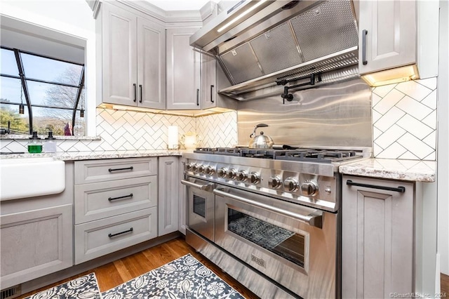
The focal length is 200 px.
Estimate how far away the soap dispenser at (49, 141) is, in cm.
188.8
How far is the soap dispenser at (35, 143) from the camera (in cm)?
173.7
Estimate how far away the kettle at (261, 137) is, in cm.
182.2
